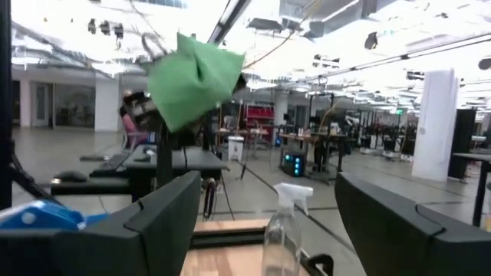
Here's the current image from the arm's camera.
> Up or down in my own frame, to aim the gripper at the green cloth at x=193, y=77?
Up.
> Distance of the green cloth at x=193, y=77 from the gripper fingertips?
Approximately 0.223 m.
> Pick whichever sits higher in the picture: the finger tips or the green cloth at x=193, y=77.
The green cloth at x=193, y=77.
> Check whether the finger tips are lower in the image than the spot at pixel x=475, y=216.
No.
